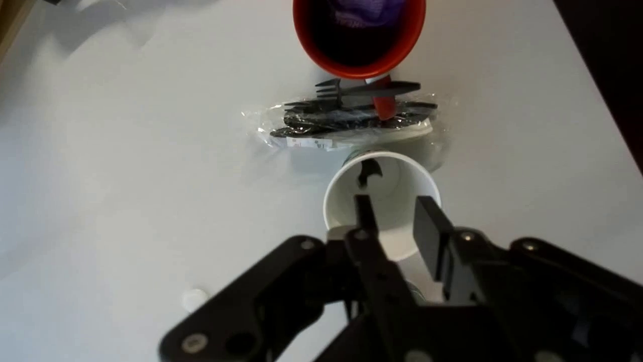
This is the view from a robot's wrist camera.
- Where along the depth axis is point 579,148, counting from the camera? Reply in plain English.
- The camera's distance to point 579,148 comes out to 370 mm.
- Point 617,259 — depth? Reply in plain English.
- By my estimate, point 617,259 is 401 mm from the camera.
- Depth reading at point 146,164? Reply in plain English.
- Point 146,164 lies at roughly 393 mm from the camera.
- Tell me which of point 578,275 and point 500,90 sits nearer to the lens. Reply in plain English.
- In this photo, of point 578,275 and point 500,90, the one closer to the camera is point 578,275.
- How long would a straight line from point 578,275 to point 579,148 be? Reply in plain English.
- Straight-line distance, point 578,275 to point 579,148: 328 mm.
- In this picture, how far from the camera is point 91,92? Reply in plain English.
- From the viewpoint of this photo, point 91,92 is 374 mm away.
